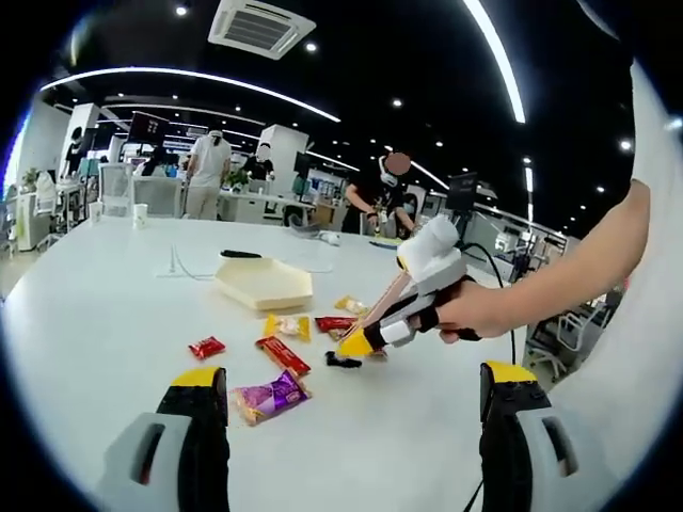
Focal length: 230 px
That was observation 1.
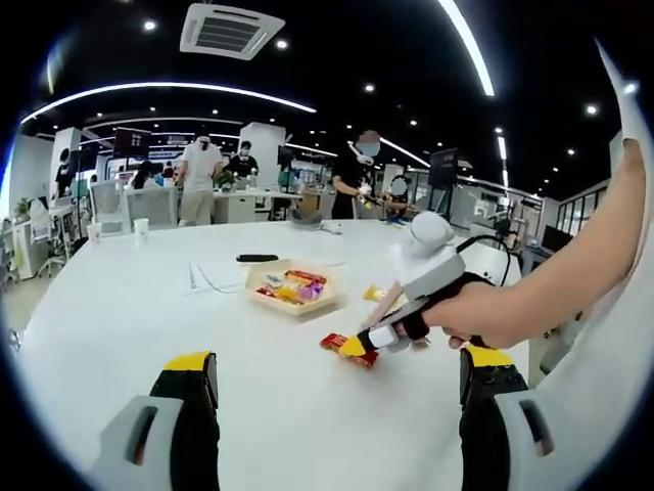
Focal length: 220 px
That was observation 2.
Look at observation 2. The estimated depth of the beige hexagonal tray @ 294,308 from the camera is 34.7 centimeters.
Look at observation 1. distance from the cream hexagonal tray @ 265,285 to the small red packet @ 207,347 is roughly 23.5 centimeters
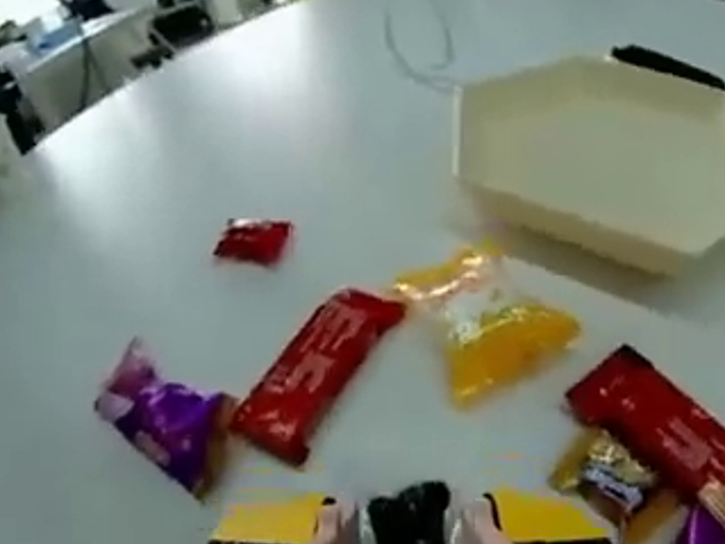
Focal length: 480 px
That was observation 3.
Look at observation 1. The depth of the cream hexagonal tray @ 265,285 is 46.1 centimeters.
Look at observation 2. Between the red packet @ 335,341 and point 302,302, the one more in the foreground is the red packet @ 335,341.
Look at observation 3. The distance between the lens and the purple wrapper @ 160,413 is 17.6 centimeters.
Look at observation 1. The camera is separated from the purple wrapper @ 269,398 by 19.0 centimeters.
